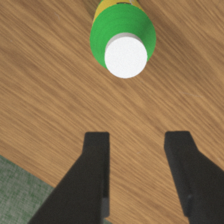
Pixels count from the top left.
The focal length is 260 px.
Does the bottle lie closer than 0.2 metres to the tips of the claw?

yes

